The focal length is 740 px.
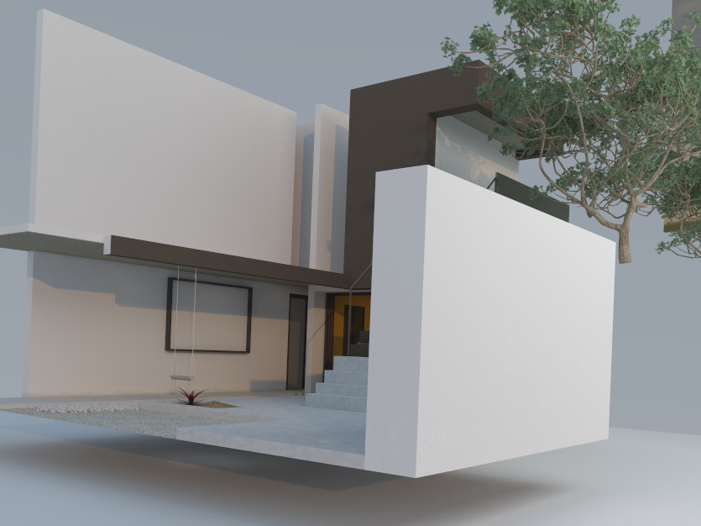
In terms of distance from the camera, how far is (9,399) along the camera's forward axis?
10.4m

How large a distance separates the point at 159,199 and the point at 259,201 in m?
2.42

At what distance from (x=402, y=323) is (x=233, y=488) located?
3.52m

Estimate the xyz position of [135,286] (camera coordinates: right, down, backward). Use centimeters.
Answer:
(-362, 39, -1257)

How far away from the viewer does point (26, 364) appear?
1107 cm

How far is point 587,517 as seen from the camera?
23.5ft

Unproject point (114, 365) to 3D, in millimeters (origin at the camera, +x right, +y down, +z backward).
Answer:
(-3882, 1676, -12144)

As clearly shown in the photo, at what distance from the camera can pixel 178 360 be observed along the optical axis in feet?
43.2

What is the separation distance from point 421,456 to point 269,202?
33.7 ft

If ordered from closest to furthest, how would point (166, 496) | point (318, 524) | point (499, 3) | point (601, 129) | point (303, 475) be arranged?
point (318, 524), point (166, 496), point (303, 475), point (499, 3), point (601, 129)

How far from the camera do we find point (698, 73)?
9906 millimetres

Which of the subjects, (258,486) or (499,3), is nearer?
(258,486)

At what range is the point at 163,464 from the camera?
9472mm

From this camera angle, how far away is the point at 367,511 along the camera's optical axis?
708 cm

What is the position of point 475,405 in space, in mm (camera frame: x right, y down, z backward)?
(1060, 1199, -6167)

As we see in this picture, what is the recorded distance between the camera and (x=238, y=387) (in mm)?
14242

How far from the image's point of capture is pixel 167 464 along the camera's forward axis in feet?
31.1

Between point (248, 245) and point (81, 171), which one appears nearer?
point (81, 171)

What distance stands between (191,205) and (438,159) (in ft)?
14.8

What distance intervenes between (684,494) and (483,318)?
14.3ft

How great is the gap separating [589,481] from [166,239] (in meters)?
8.06

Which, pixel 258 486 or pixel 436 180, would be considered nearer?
pixel 436 180

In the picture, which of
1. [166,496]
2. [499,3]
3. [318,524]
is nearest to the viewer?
[318,524]
